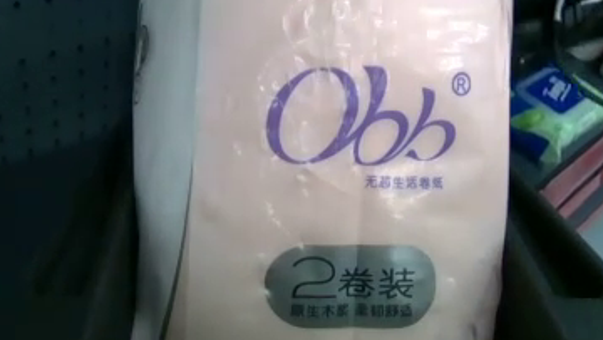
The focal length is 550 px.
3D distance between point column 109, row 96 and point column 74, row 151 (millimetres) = 63
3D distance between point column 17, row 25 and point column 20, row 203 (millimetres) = 149
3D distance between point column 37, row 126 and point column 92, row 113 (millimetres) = 54
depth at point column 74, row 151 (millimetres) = 509
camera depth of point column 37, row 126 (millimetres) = 477
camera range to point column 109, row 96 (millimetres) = 515
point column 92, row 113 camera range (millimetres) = 511
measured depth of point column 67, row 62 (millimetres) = 463
